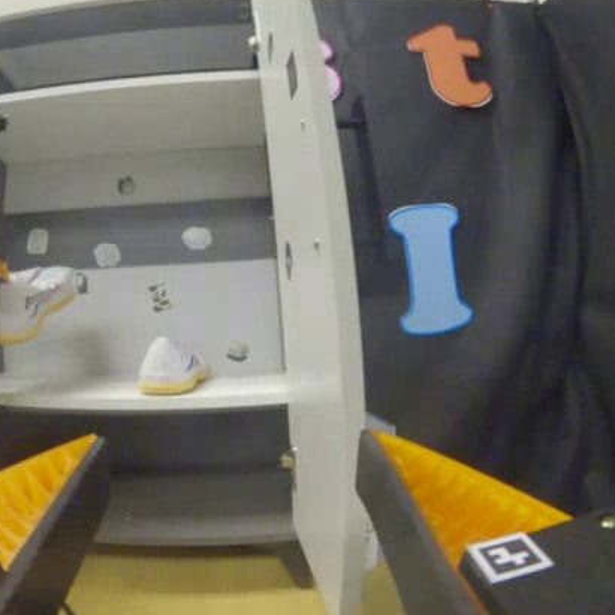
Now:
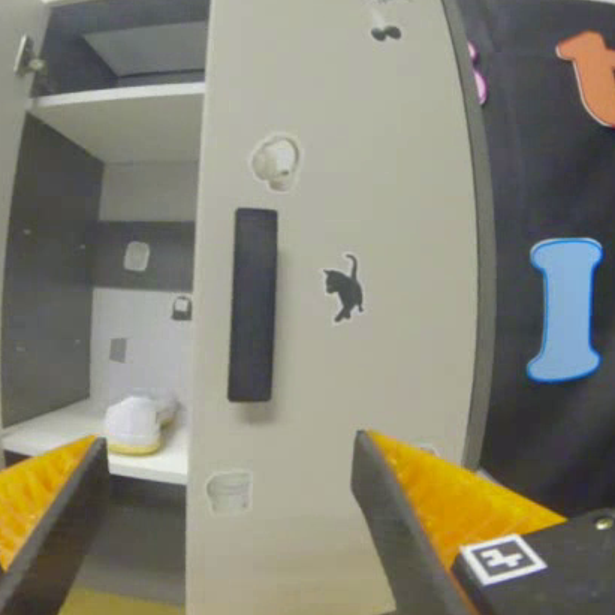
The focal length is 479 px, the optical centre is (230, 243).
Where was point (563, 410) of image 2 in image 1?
[443, 361]
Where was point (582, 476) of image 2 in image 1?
[483, 426]
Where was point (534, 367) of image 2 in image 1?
[407, 322]
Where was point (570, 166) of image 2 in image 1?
[422, 143]
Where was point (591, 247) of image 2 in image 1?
[447, 211]
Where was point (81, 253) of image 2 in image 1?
out of view
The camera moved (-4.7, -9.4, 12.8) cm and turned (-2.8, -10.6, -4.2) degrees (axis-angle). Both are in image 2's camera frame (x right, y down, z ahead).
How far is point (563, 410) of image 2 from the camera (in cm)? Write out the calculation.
Same point in image 1: (443, 361)
Lens distortion: too large to triangulate
Depth by eye ≈ 76.0 cm
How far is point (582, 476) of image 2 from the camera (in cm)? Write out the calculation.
Same point in image 1: (483, 426)
Lens distortion: too large to triangulate
Depth by eye ≈ 72.6 cm
